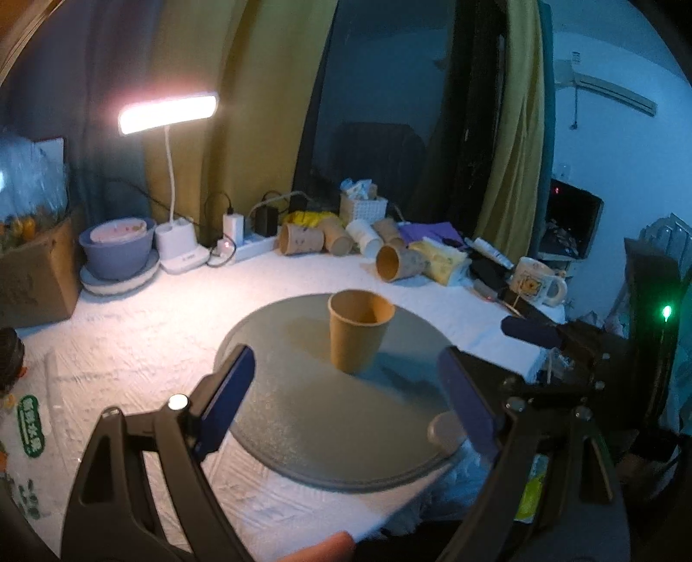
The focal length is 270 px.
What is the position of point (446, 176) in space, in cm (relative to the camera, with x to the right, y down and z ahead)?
(50.1, -50.4, 115.1)

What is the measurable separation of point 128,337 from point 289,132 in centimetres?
50.6

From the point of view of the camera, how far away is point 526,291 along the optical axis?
0.49m

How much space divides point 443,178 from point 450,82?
53.2 cm

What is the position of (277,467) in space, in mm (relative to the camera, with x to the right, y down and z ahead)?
(-56, 158, 177)

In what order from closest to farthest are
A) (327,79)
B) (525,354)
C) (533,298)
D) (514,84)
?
1. (525,354)
2. (533,298)
3. (327,79)
4. (514,84)

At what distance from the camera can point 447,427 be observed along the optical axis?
0.726ft

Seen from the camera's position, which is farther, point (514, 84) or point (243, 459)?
point (514, 84)

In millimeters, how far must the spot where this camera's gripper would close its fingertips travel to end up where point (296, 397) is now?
155

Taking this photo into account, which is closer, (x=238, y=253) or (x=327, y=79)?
(x=238, y=253)

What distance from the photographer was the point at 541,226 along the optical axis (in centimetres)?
98.0

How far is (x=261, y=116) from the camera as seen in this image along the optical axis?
45.8cm

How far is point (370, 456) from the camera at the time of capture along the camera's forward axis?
0.20m

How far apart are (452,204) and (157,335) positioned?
4.025ft

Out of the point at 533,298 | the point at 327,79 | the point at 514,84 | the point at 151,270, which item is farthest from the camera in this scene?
the point at 514,84

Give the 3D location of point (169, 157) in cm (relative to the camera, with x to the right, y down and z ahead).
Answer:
(-29.3, -20.6, 34.0)

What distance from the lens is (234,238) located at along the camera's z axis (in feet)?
1.67

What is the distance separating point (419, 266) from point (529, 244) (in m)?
0.89

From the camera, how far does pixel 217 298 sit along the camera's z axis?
387 mm

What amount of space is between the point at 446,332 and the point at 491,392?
0.33 meters

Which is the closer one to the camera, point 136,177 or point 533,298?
point 136,177

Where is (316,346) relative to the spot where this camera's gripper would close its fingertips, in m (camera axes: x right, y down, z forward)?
(-0.034, 0.048, 0.194)

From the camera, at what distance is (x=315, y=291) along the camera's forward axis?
45.4cm

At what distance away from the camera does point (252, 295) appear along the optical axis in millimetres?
414

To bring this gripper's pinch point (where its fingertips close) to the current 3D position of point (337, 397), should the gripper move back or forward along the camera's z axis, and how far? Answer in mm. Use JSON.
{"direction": "forward", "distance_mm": 127}

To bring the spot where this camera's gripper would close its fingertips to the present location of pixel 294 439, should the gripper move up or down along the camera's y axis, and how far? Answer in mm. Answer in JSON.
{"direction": "down", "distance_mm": 109}

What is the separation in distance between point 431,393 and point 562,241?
5.551ft
